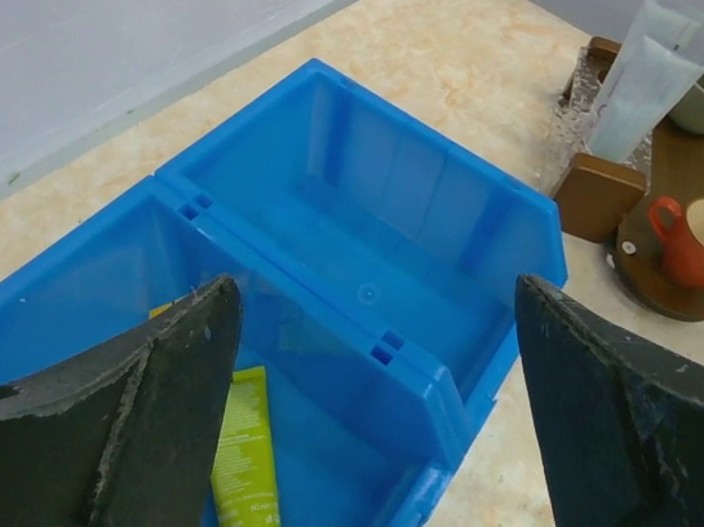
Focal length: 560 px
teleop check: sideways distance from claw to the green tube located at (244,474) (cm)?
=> 7.7 centimetres to the left.
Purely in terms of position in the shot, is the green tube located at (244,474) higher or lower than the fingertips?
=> Lower.
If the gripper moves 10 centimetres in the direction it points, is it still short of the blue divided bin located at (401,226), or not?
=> Yes.
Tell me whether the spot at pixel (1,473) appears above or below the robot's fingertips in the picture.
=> Below.
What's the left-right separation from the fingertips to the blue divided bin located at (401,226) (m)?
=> 0.019 metres to the right.
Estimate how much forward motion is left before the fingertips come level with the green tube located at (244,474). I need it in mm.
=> 12 millimetres.
